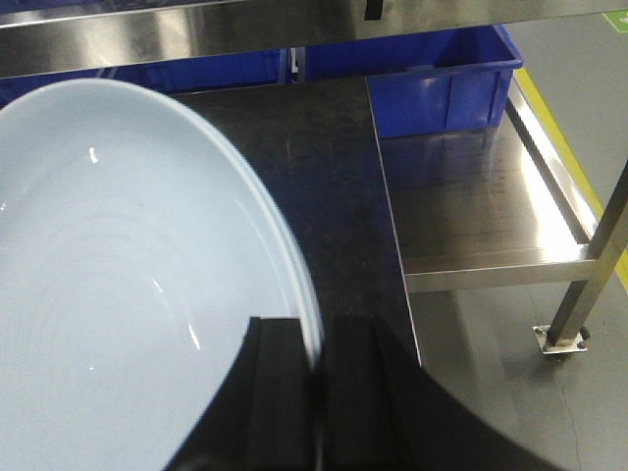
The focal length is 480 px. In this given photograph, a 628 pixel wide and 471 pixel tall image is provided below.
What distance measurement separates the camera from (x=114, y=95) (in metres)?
0.15

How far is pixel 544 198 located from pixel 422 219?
9.91 inches

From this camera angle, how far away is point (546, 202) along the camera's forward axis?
38.94 inches

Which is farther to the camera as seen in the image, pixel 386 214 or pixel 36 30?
pixel 36 30

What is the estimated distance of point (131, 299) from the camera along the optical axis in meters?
0.17

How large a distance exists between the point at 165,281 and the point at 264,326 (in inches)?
2.64

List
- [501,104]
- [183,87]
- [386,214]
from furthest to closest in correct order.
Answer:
1. [501,104]
2. [183,87]
3. [386,214]

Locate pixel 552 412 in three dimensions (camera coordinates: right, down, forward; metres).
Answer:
(0.522, 0.410, 1.057)

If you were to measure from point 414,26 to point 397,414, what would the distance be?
1.734ft

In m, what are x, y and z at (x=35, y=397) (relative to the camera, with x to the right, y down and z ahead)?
(-0.096, 0.061, 0.170)

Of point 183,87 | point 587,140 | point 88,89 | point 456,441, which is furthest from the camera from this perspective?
point 587,140

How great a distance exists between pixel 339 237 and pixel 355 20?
0.886ft

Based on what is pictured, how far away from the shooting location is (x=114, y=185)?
0.17 m

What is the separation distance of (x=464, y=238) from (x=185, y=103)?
622 millimetres

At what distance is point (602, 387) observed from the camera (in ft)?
3.54

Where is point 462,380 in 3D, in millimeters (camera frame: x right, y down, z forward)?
(352, 368, 1140)

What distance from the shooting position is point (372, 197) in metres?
0.43

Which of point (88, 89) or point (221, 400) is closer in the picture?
point (221, 400)

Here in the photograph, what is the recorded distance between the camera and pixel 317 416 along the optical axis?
0.283ft

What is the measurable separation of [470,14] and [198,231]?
49.1cm

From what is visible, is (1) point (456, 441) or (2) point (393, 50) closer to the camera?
(1) point (456, 441)

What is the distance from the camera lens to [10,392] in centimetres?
16.6

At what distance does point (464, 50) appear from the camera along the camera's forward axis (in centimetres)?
118.8
